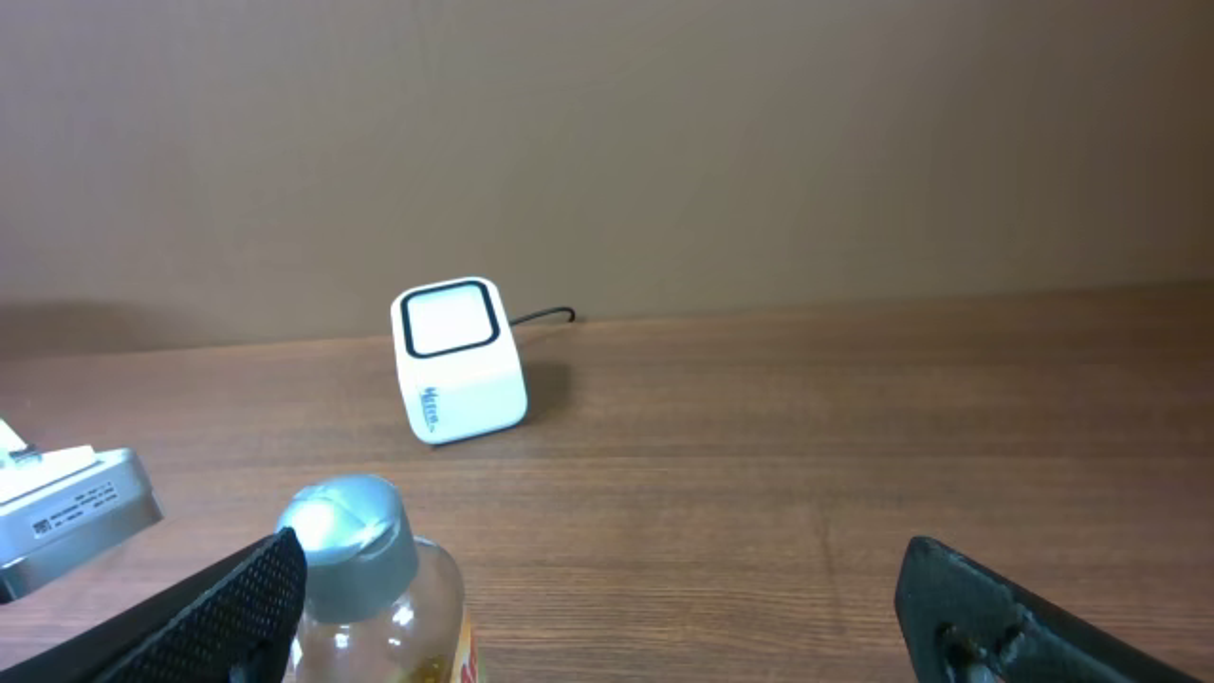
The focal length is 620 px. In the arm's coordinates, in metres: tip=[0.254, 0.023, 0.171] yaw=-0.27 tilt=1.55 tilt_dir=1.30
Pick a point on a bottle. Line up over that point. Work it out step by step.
Bottle: pixel (386, 627)
Where the gripper would land: below the picture
Gap right in the picture ≈ -0.060 m
Gap up in the picture ≈ 0.035 m
Picture right, in the arm's axes = (cos(yaw), sin(yaw)) = (cos(-0.27), sin(-0.27)) = (0.964, -0.267)
Picture up, in the arm's axes = (-sin(yaw), cos(yaw)) = (0.267, 0.964)
Move = gap right × picture right + gap up × picture up = -0.060 × (0.964, -0.267) + 0.035 × (0.267, 0.964) = (-0.048, 0.050) m
Target = tip + move = (0.254, 0.023) + (-0.048, 0.050) = (0.206, 0.073) m
Length of the move = √((-0.048)² + 0.050²) = 0.069 m
Lined up before moving (within 0.02 m)? 0.069 ≥ 0.02, so no
